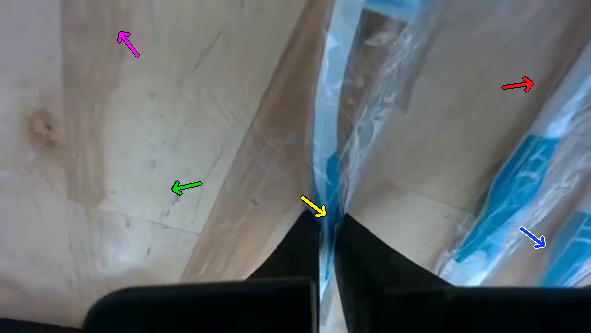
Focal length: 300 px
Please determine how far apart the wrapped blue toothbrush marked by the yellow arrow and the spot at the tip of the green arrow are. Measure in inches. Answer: 2.1 inches
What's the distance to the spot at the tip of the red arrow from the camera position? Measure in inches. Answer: 3.0 inches
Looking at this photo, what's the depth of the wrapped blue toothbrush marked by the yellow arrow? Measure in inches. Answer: 3.9 inches
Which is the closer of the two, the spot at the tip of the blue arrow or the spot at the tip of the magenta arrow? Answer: The spot at the tip of the magenta arrow
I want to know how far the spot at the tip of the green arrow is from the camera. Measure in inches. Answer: 4.2 inches
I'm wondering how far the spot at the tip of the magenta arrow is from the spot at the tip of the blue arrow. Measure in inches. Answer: 6.3 inches
